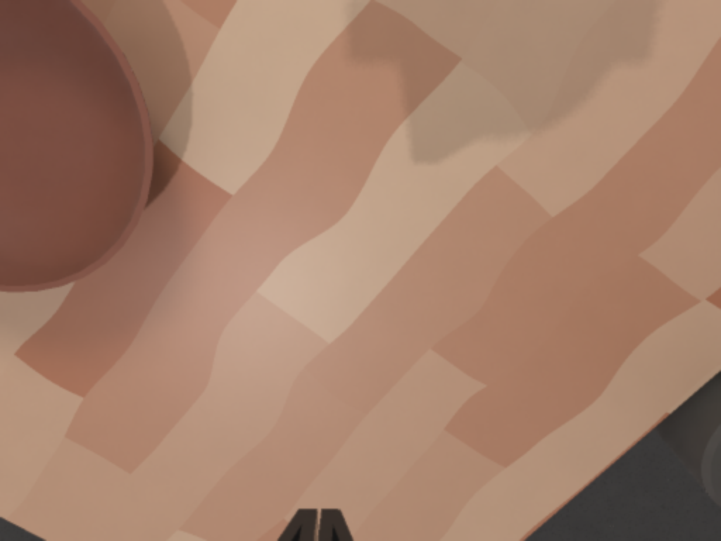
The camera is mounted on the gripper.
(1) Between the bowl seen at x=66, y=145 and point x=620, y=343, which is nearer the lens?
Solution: The bowl seen at x=66, y=145.
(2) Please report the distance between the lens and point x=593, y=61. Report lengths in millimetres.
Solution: 236mm.
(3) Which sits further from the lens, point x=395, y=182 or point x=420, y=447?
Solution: Point x=420, y=447.
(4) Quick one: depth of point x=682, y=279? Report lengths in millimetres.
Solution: 272mm.
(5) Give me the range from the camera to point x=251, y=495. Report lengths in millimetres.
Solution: 320mm.
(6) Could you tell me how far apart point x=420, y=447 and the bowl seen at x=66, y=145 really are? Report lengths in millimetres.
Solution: 243mm.
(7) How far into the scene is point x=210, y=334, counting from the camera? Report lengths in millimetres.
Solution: 283mm.
